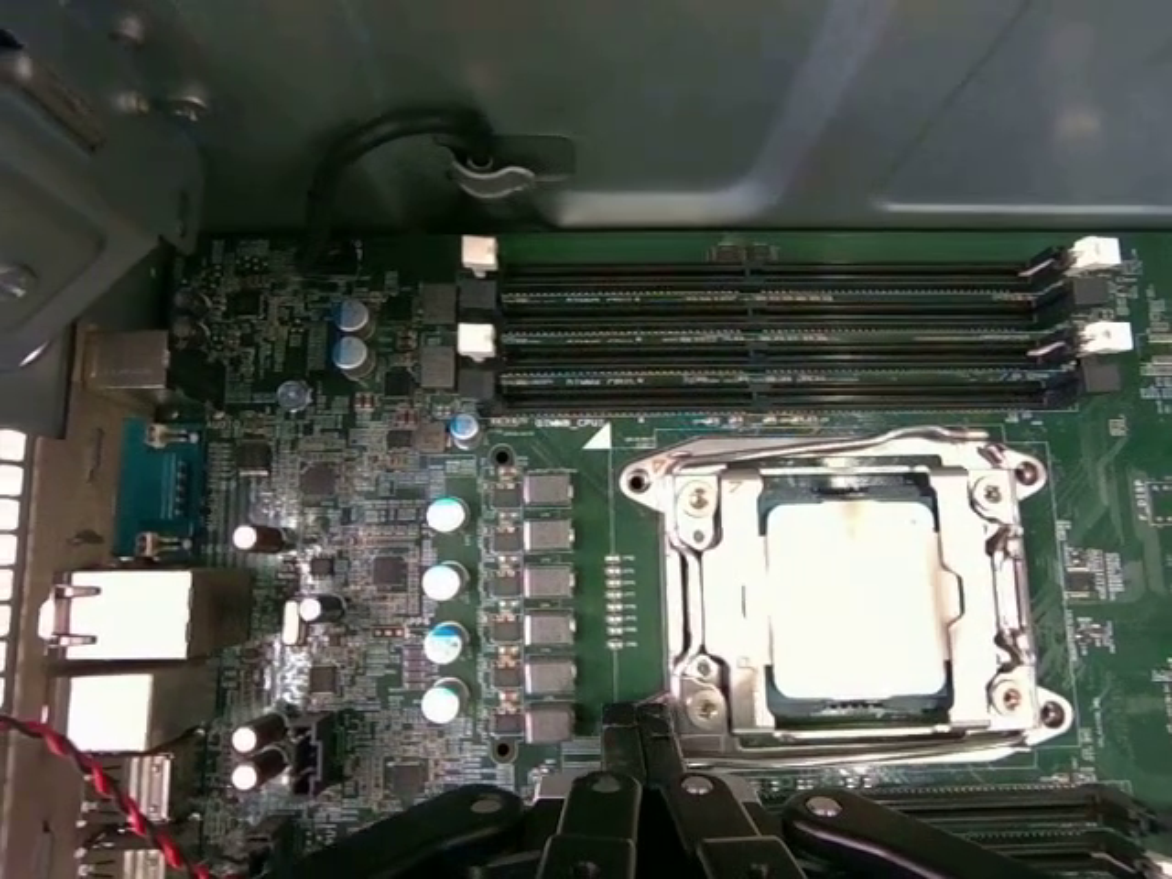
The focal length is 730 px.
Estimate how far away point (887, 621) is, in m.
0.160
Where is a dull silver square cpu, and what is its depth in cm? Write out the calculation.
Location: (856, 594)
Endpoints: (851, 501), (860, 700)
Span in pixels = √((860 − 851)² + (700 − 501)²) = 199 px
Physical span ≈ 4.4 cm
Depth = focal length × physical span / span in pixels = 730 × 4.4 / 199 = 16.1 cm
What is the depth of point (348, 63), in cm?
12.4
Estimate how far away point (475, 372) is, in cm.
15.6
